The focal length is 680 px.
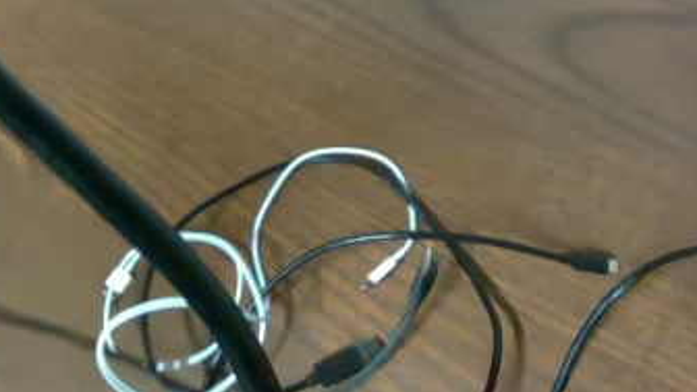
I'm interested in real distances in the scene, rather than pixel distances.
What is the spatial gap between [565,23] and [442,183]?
129 mm

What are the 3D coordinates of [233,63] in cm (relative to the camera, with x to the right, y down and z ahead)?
(-8.5, -9.7, 49.2)

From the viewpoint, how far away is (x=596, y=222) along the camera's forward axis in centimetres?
39.2

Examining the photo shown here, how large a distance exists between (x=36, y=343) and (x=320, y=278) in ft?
0.67

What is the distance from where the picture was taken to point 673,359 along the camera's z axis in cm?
35.6

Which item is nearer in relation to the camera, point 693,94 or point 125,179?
point 693,94

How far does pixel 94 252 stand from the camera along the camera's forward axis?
1.487 ft

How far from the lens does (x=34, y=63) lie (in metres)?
0.54

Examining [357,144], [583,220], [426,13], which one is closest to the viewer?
[583,220]

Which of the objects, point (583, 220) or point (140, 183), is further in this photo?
point (140, 183)

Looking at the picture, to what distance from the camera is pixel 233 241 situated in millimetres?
434

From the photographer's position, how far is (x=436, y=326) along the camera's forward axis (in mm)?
386

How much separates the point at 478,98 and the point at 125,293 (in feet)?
0.86

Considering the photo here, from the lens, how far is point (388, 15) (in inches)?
18.79

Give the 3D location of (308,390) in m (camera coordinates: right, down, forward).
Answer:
(-0.024, 0.113, 0.386)

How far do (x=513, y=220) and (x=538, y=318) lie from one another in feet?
0.19

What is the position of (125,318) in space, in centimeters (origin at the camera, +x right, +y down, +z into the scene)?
(-14.8, 8.1, 42.9)

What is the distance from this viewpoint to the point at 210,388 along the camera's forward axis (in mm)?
398

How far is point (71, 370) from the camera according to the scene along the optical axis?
1.384 feet

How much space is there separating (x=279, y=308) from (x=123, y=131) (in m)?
0.19

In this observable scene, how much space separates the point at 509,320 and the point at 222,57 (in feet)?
0.90

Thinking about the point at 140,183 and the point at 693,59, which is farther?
the point at 140,183

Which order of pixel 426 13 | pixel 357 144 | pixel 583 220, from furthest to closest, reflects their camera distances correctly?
pixel 426 13, pixel 357 144, pixel 583 220
